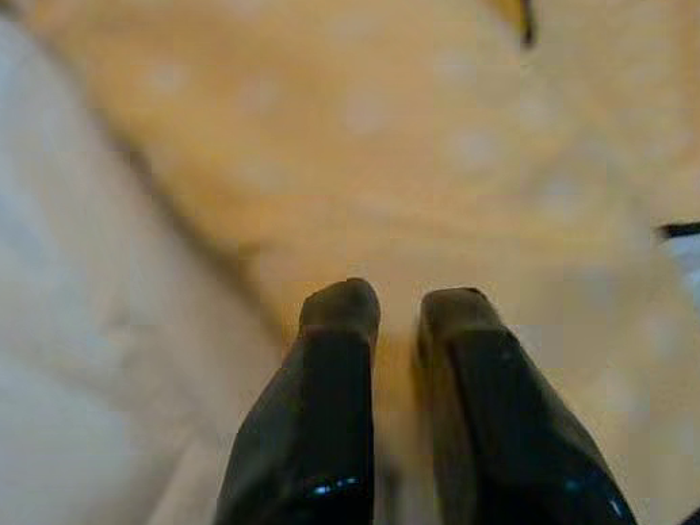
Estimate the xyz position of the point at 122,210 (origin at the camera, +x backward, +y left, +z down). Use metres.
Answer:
(-0.160, 0.066, -0.015)

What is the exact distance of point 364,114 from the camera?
0.159 meters

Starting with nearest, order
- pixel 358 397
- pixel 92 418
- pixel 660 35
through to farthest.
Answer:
pixel 358 397, pixel 92 418, pixel 660 35

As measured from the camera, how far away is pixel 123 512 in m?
0.130

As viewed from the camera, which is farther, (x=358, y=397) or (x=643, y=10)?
(x=643, y=10)

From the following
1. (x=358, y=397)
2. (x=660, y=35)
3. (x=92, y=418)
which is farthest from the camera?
(x=660, y=35)

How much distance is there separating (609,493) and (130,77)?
167mm

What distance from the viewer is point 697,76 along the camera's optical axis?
29.9cm

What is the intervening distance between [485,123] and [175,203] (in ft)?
0.310

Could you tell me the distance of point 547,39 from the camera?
265 mm

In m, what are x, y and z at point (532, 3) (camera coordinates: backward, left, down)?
(-0.276, -0.093, -0.132)

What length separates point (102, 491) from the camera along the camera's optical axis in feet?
0.424

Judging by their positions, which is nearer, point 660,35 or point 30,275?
point 30,275

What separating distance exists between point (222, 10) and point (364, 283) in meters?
0.114

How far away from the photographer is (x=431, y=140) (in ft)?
0.517

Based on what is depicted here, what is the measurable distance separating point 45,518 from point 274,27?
145 millimetres

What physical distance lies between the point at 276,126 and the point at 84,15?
0.081 meters

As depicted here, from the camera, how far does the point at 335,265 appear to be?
0.137m

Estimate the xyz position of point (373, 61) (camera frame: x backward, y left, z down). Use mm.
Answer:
(-168, -7, -62)

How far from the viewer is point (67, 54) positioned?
0.176 m

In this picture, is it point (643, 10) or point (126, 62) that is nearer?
point (126, 62)

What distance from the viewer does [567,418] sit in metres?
0.067
